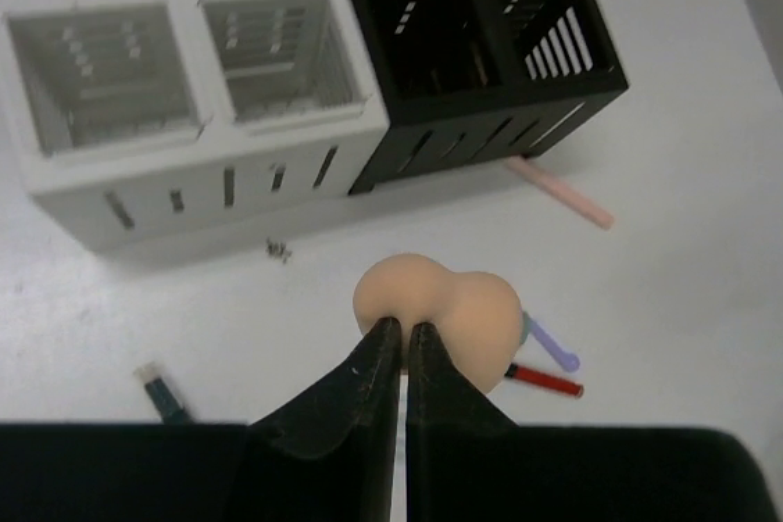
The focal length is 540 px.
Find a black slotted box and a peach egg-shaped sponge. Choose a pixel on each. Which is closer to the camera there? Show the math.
Black slotted box: pixel (493, 54), depth ≈ 35.3 cm
Peach egg-shaped sponge: pixel (475, 311), depth ≈ 15.4 cm
Compare the depths: 15.4 < 35.3
Closer to the camera: peach egg-shaped sponge
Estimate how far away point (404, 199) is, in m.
0.452
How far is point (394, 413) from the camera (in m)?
0.085
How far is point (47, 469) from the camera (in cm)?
3.2
